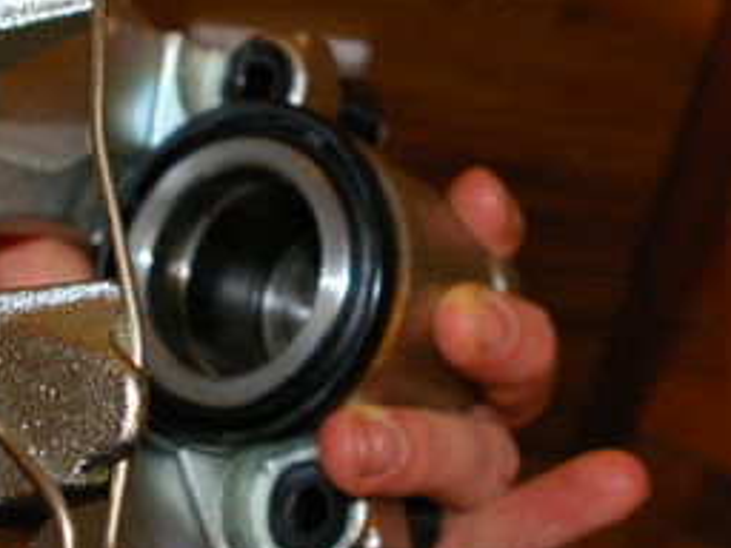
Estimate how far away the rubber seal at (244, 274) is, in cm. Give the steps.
Opposite edges: (257, 103), (257, 441)
Real size ≈ 6.5 cm
Size in pixels = 441 - 103 = 338 px
Focal length ≈ 1570 px
Distance from the camera = focal length * real size / size in pixels = 1570 * 6.5 / 338 = 30.2 cm
